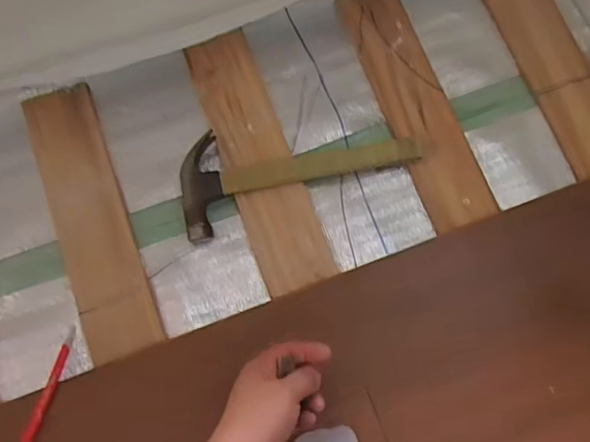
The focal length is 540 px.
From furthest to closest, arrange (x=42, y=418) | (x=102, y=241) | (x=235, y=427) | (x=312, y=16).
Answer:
1. (x=312, y=16)
2. (x=102, y=241)
3. (x=42, y=418)
4. (x=235, y=427)

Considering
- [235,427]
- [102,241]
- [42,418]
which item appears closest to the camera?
[235,427]

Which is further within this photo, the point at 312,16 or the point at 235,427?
the point at 312,16

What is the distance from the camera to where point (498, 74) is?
69.5 cm

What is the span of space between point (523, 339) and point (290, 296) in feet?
0.892

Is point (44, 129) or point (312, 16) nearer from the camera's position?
point (44, 129)

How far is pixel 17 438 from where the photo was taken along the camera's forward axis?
1.829 ft

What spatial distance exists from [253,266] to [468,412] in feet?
0.954

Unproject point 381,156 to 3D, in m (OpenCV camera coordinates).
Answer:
(0.104, -0.077, 0.642)

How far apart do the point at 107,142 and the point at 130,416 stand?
0.324 metres

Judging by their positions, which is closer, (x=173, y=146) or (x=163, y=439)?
(x=163, y=439)

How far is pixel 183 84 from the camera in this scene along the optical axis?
69.3cm

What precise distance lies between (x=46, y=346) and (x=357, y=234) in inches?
14.72

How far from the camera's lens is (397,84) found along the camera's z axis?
0.683 m

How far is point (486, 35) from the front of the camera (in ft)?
2.348

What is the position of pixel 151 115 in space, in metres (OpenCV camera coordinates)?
(-0.180, -0.132, 0.673)

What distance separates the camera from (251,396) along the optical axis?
1.424 feet

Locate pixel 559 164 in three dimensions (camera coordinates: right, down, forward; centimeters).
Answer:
(32.9, -7.0, 66.8)

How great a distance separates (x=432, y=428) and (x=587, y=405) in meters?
0.172

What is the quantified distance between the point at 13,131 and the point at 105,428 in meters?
0.389

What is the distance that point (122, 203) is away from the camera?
64.8cm

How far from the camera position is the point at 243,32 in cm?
70.3

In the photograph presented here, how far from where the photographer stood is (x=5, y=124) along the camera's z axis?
0.688m
